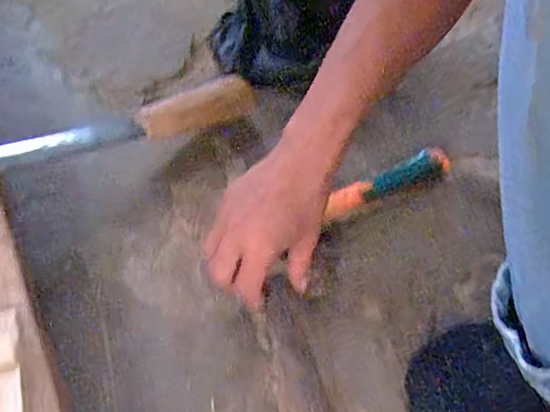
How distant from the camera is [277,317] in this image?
444 mm

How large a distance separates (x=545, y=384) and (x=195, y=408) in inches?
9.40

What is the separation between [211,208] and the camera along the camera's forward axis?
510 mm

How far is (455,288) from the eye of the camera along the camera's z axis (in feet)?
1.583

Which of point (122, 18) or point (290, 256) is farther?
point (122, 18)

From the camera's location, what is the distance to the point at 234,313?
44.3cm

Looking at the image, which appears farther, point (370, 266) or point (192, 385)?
point (370, 266)

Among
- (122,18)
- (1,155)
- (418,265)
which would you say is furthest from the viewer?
(122,18)

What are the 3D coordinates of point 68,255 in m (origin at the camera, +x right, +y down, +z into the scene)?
(-0.176, 0.042, 0.437)

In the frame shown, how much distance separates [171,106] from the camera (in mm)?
533

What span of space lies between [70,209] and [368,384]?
0.962 feet

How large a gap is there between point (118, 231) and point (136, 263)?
0.034 meters

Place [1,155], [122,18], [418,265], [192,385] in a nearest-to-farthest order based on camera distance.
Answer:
[192,385]
[1,155]
[418,265]
[122,18]

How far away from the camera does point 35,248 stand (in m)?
0.423

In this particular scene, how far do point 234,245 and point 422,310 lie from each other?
182mm

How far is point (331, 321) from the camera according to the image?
455mm

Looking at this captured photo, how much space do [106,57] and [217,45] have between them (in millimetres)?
277

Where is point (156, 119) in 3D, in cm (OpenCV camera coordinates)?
(-12.0, -8.7, 52.6)

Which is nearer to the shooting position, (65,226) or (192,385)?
(192,385)

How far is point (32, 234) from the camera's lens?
425mm

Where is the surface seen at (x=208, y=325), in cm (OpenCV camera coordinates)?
(-5.6, 10.0, 43.7)

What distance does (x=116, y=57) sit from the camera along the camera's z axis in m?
0.847

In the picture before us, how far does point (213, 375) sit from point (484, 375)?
0.218 m
